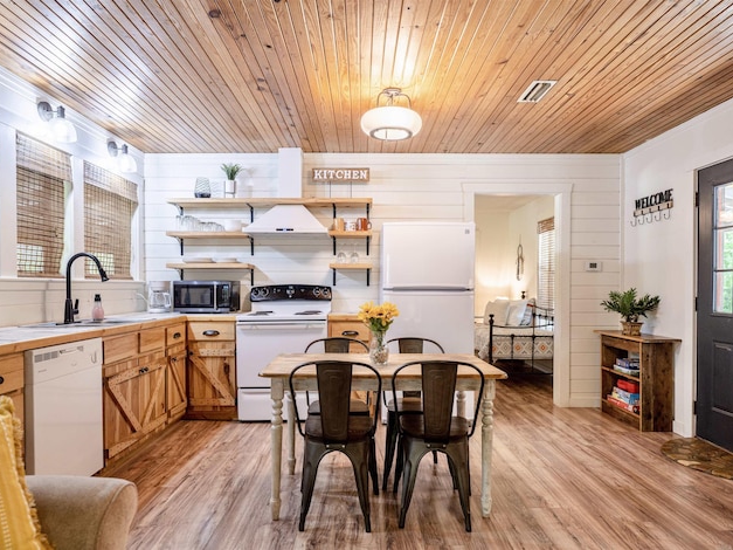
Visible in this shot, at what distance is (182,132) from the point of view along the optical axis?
359 centimetres

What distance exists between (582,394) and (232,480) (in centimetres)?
343

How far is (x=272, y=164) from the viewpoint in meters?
4.25

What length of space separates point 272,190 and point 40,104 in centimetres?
195

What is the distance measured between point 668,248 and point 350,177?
2.93 metres

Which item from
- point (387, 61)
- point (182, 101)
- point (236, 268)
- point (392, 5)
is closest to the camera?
point (392, 5)

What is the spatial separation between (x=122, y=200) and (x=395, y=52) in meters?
3.04

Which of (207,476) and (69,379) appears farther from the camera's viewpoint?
(207,476)

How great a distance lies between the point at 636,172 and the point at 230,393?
4.38 meters

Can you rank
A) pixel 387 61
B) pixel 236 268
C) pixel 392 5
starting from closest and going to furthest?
1. pixel 392 5
2. pixel 387 61
3. pixel 236 268

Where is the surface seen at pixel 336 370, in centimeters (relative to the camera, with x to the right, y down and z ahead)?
(-15, 45, 195)

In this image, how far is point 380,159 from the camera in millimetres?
4199

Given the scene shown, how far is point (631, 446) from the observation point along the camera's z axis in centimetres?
313

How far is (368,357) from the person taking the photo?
2.54 meters

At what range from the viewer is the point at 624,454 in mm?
2982

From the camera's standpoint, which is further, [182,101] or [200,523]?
[182,101]

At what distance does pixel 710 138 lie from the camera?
313 cm

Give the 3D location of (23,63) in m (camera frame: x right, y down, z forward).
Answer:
(-2.05, -1.26, 2.45)

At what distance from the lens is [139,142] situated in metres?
3.85

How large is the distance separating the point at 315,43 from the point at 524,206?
5.49 m

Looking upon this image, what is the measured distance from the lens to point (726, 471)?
2674 millimetres

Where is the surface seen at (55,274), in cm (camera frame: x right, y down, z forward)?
(-228, 0, 300)
